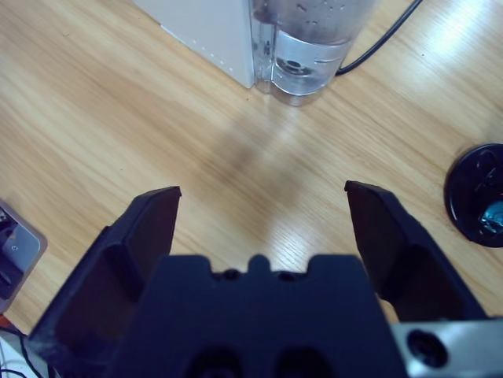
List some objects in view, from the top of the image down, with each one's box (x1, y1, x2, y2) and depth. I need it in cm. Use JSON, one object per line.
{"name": "black power cord", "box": [336, 0, 423, 76], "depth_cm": 25.1}
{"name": "white coffee machine", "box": [134, 0, 376, 105], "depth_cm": 17.0}
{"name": "round black container", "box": [444, 144, 503, 247], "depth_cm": 24.2}

